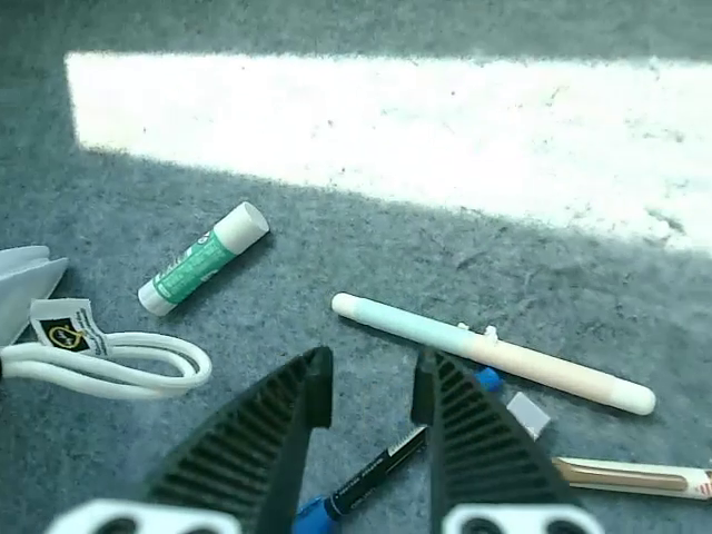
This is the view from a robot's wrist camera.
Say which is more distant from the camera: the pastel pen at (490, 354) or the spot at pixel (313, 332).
the spot at pixel (313, 332)
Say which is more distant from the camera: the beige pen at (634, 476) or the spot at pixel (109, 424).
the spot at pixel (109, 424)
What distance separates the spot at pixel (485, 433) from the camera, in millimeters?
approx. 96 millimeters
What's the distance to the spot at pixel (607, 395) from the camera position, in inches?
approx. 7.7 inches
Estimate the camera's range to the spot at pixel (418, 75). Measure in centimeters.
approx. 25.6 centimeters
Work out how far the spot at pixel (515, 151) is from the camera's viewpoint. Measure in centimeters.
approx. 23.1 centimeters
